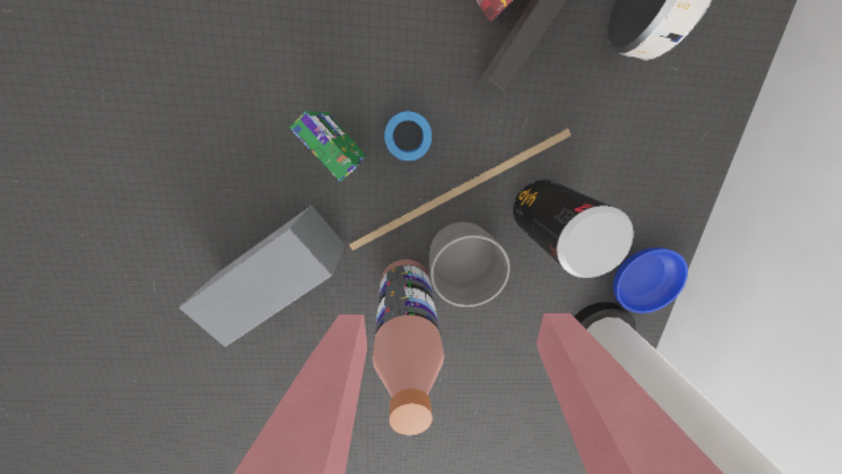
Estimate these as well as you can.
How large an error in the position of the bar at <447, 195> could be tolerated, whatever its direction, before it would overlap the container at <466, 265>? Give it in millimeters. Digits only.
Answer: 28
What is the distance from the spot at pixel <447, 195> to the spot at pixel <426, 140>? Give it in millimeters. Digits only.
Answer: 69
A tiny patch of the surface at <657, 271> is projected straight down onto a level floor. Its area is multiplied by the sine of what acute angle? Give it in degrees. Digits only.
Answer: 89
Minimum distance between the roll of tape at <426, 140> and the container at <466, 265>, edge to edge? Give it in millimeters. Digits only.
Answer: 87
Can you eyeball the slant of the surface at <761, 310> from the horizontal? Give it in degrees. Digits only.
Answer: 90
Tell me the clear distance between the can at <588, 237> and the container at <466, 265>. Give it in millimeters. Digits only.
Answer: 32
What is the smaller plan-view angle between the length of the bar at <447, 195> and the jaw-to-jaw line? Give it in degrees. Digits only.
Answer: 27
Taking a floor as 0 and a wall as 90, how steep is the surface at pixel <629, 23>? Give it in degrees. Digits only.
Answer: 90
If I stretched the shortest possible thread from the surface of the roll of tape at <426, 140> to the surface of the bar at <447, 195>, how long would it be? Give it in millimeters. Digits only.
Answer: 52
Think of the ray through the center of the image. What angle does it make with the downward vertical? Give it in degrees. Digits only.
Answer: 21
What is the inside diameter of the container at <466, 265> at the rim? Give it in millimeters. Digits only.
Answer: 81
